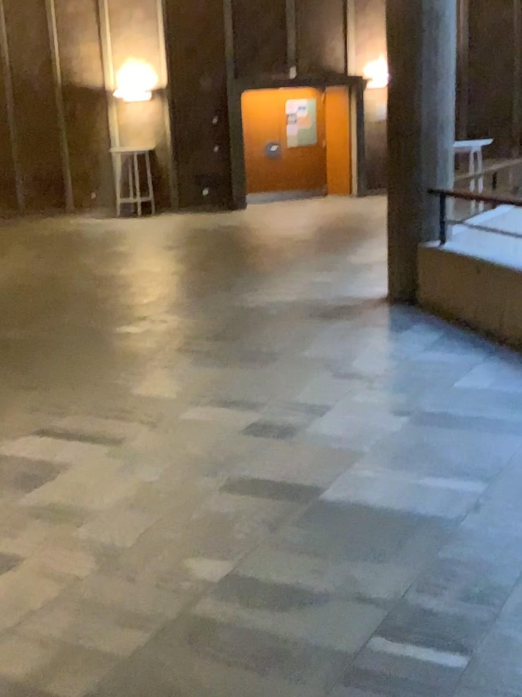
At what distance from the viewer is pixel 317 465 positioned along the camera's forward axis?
4437 mm

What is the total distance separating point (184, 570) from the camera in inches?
136

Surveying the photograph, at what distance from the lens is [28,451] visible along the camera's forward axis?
474cm

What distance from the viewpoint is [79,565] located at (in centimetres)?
351

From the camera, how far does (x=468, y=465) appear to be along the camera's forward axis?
4368 millimetres

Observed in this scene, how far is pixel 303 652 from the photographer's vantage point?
2.89 meters

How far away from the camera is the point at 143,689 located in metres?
2.73

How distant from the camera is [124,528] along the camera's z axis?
3814 mm

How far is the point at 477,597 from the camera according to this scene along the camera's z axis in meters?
3.18
